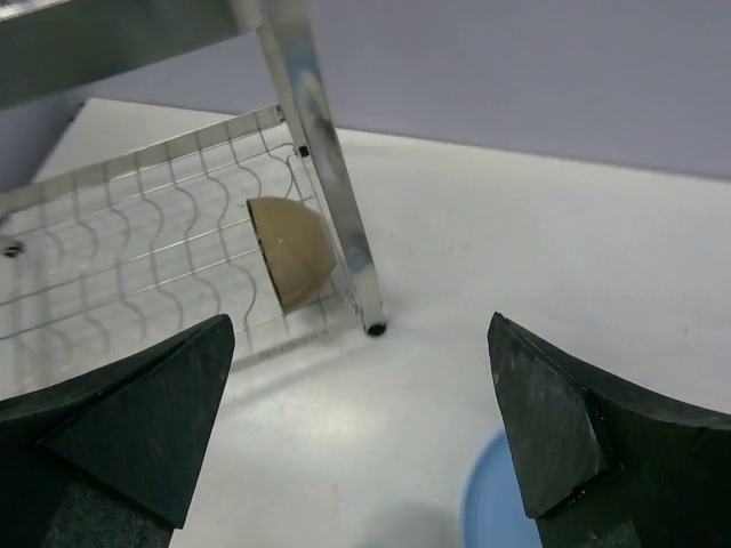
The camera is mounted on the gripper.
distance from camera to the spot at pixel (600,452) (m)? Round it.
Its depth is about 0.08 m.
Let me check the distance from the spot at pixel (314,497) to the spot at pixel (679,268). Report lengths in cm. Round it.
I'd say 44 cm.
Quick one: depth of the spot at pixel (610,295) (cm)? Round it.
About 47 cm.
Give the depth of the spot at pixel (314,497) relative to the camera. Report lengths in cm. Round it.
About 40 cm from the camera.
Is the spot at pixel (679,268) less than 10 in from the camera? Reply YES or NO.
NO
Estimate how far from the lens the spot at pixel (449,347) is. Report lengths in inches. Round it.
It's about 18 in away.
